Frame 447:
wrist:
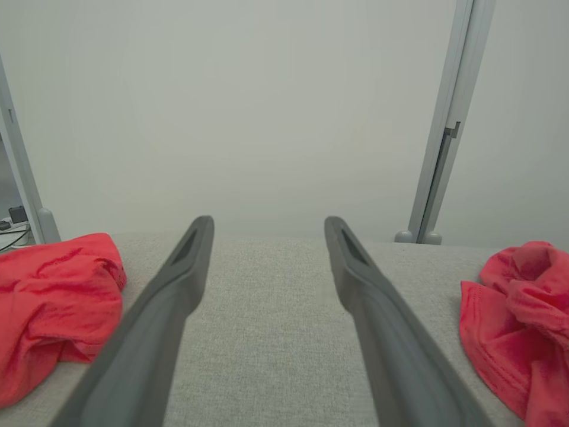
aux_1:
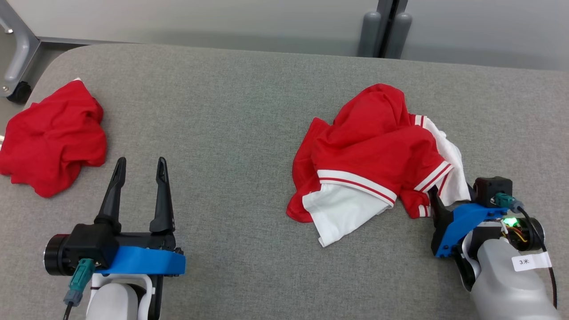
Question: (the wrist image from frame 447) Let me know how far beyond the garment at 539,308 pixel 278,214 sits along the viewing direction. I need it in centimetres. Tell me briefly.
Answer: About 51.0cm further away.

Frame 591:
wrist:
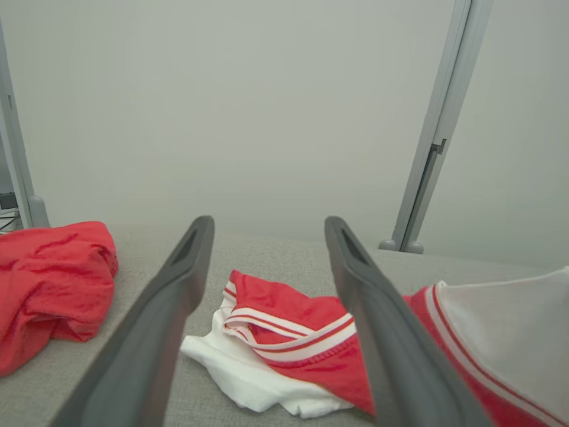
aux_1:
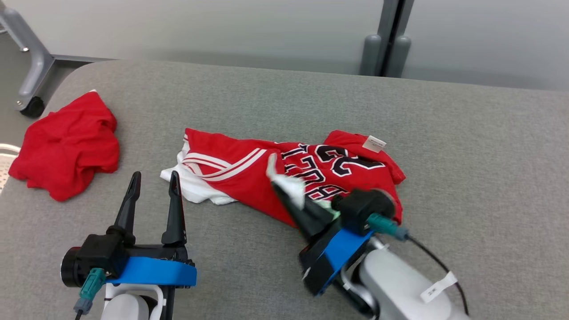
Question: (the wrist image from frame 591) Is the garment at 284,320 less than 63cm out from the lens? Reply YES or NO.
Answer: YES

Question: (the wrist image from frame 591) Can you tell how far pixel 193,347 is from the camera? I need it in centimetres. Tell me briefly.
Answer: Roughly 22.9cm from the viewpoint.

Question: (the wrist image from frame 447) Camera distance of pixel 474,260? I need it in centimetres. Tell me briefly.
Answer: Estimated at 38.4cm.

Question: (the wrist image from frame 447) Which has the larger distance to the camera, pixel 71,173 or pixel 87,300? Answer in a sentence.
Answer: I think pixel 71,173.

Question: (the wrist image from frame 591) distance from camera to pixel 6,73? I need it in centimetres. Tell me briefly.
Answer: Approximately 63.7cm.

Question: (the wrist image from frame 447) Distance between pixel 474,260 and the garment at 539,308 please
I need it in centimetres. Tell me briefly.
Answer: 18.3cm or so.

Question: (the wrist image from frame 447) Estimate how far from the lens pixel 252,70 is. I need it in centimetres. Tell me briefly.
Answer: Roughly 58.6cm.

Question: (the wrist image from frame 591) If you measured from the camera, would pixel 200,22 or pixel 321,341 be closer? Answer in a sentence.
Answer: Pixel 321,341 is the nearer one.

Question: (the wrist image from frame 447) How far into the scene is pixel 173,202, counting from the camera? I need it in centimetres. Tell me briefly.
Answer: Roughly 72.9cm.

